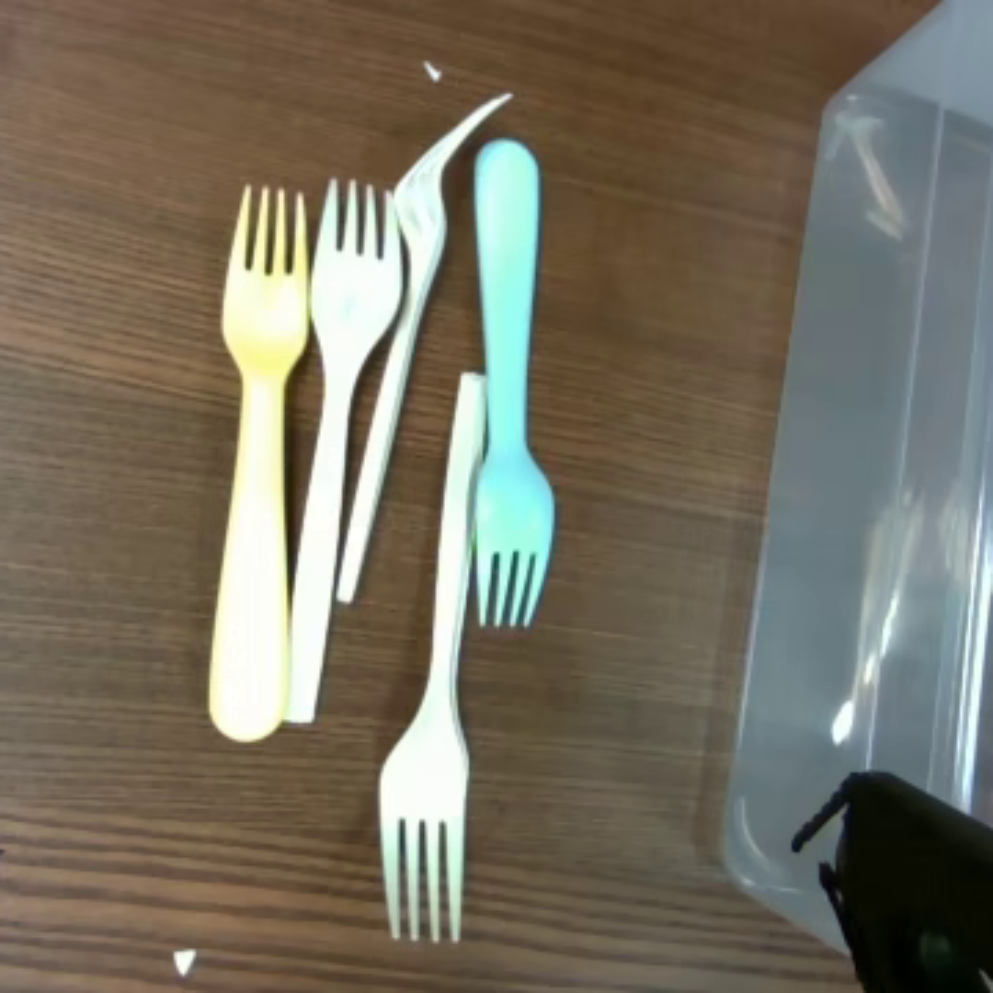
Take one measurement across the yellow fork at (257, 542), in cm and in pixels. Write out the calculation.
True size ≈ 15.8 cm
Opposite edges: (250, 741), (270, 211)
Size in pixels = √((270 - 250)² + (741 - 211)²) = 530 px
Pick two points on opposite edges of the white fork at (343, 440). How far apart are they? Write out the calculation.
True size ≈ 14.1 cm
Opposite edges: (327, 635), (364, 187)
Size in pixels = √((364 - 327)² + (635 - 187)²) = 450 px
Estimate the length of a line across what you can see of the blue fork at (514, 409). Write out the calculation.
True size ≈ 15.7 cm
Opposite edges: (514, 142), (514, 624)
Size in pixels = 624 - 142 = 482 px
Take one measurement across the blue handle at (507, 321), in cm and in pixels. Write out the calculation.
True size ≈ 10.0 cm
Opposite edges: (507, 139), (507, 442)
Size in pixels = 442 - 139 = 303 px
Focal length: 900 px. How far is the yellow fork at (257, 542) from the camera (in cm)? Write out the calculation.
Depth = focal length · true size / size in pixels = 900 · 15.8 / 530 = 26.8 cm
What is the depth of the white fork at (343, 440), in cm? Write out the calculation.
Depth = focal length · true size / size in pixels = 900 · 14.1 / 450 = 28.2 cm
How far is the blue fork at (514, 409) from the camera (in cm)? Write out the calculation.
Depth = focal length · true size / size in pixels = 900 · 15.7 / 482 = 29.3 cm
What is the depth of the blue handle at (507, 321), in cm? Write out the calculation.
Depth = focal length · true size / size in pixels = 900 · 10.0 / 303 = 29.7 cm
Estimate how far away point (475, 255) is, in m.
0.293
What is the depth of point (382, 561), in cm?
27.3
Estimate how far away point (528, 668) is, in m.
0.281
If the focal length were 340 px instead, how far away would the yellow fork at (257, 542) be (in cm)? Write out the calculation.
Depth = focal length · true size / size in pixels = 340 · 15.8 / 530 = 10.1 cm
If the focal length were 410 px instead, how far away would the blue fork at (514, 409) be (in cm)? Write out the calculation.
Depth = focal length · true size / size in pixels = 410 · 15.7 / 482 = 13.4 cm
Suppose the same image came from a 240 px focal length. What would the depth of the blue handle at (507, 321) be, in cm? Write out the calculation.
Depth = focal length · true size / size in pixels = 240 · 10.0 / 303 = 7.9 cm
